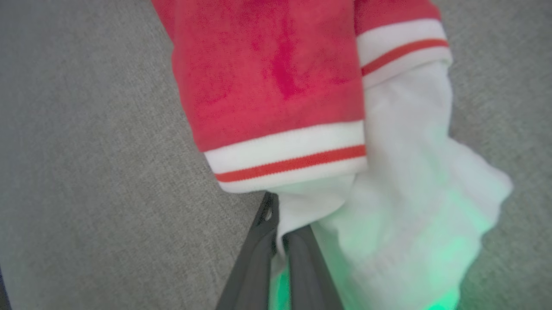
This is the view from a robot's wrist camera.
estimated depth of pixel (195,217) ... 9.7 cm
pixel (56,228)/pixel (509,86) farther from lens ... pixel (56,228)
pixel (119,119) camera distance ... 10.8 cm
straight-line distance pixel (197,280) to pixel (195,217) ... 2.8 cm
